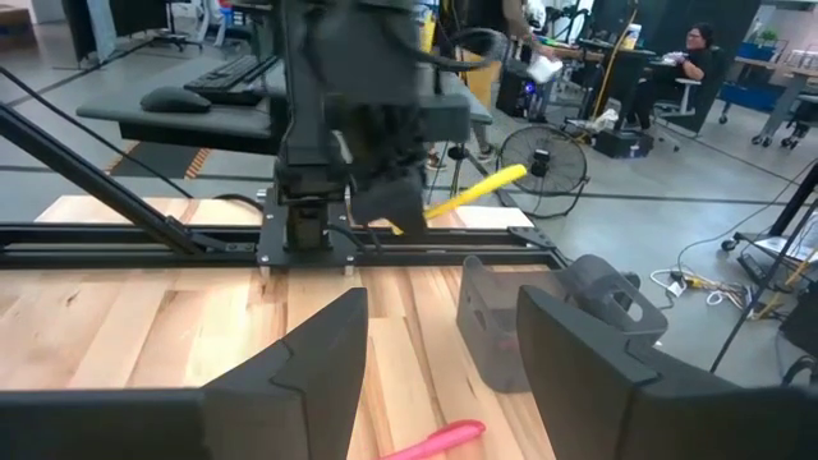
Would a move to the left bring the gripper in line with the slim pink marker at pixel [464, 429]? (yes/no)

No.

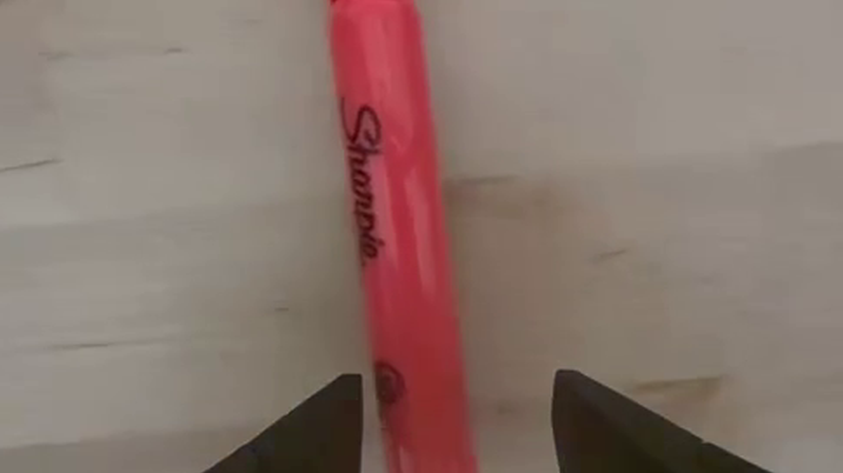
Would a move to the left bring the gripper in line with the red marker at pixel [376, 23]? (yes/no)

Yes.

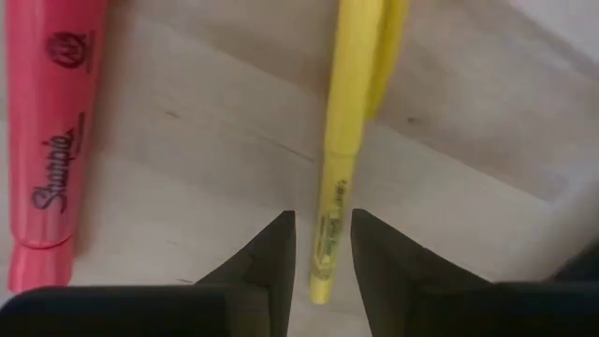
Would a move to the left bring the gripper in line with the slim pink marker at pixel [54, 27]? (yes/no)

Yes.

